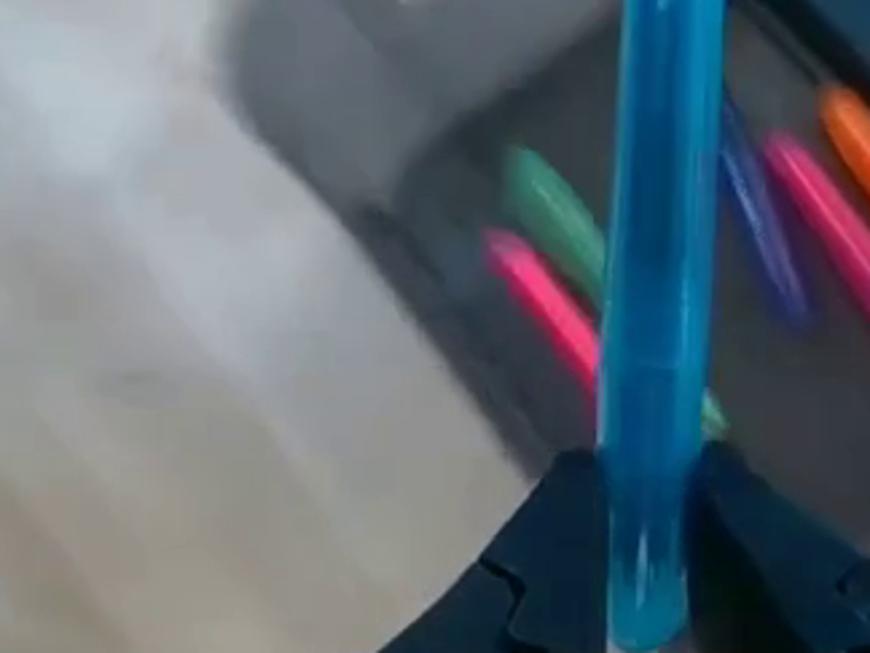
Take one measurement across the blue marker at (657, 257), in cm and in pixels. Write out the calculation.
True size ≈ 1.2 cm
Endpoints: (609, 254), (716, 261)
Apparent size = √((716 − 609)² + (261 − 254)²) = 107 px
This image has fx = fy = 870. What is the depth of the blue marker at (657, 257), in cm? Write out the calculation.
Distance = focal length × true size / apparent size = 870 × 1.2 / 107 = 9.8 cm
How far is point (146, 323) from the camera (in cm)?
23.9
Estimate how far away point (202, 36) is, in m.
0.257
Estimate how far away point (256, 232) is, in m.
0.242
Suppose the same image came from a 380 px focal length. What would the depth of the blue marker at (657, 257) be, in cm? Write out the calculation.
Distance = focal length × true size / apparent size = 380 × 1.2 / 107 = 4.3 cm
